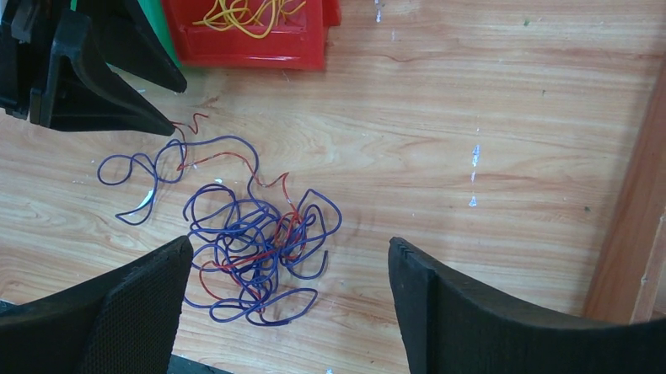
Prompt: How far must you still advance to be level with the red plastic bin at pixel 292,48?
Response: 0.165 meters.

